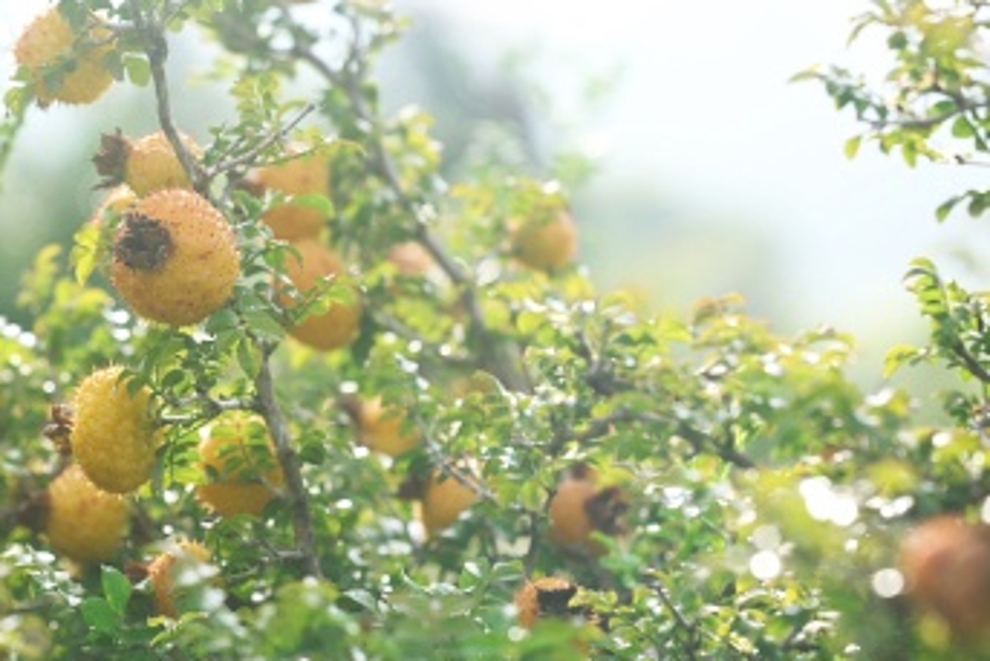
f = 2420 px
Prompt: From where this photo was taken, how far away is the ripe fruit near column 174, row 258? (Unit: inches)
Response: Depth: 24.7 inches.

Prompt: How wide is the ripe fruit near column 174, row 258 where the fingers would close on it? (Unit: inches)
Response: About 1.4 inches.

